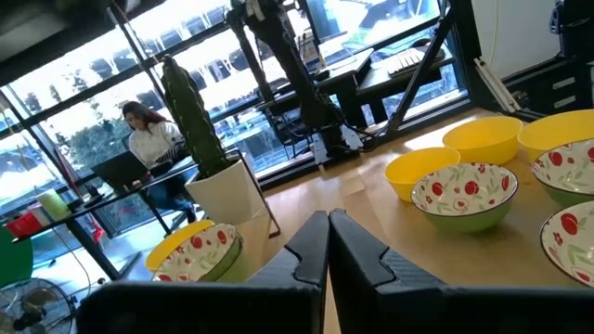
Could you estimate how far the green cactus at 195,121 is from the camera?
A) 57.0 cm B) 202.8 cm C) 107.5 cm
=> A)
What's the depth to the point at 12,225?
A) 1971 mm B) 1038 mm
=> A)
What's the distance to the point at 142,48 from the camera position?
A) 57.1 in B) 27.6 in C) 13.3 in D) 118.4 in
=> D)
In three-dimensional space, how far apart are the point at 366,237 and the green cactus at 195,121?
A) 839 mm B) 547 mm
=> B)
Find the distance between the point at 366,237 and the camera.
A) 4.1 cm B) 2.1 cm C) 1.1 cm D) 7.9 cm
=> D)
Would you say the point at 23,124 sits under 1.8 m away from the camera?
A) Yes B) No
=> B)
